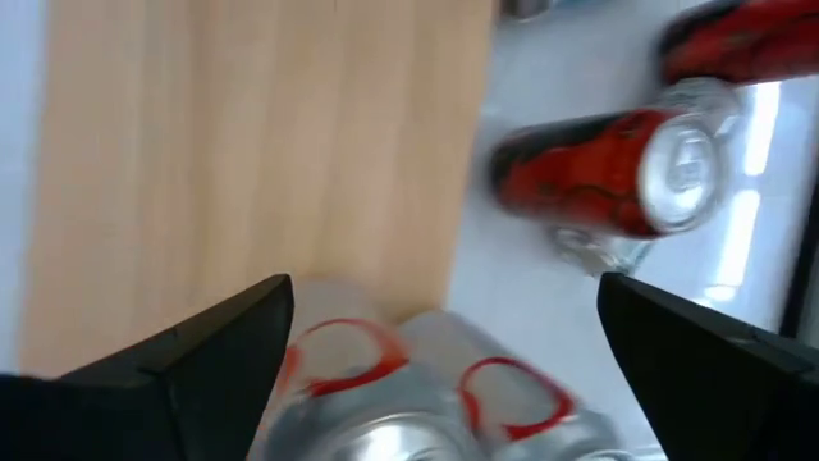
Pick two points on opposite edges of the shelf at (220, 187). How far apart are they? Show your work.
Real size ~ 19.5 cm
Edge pixels: (33, 187), (463, 187)
Apparent size = 463 - 33 = 430 px
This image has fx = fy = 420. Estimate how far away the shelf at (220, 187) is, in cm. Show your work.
Depth = focal length * real size / apparent size = 420 * 19.5 / 430 = 19.0 cm
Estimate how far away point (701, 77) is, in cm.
30.1
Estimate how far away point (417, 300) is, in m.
0.232
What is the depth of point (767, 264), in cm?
41.1
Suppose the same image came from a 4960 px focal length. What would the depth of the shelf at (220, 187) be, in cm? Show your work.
Depth = focal length * real size / apparent size = 4960 * 19.5 / 430 = 224.9 cm
